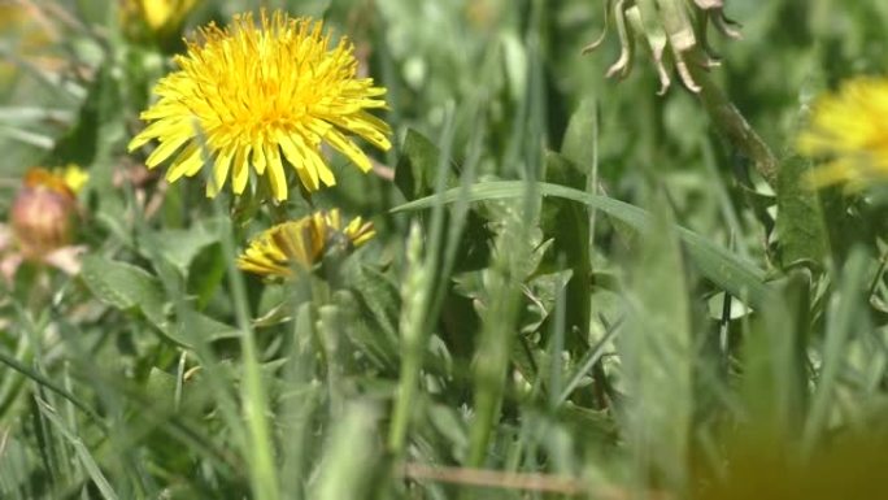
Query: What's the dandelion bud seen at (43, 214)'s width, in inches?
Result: 0.4
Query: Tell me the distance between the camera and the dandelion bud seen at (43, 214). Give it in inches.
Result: 15.7
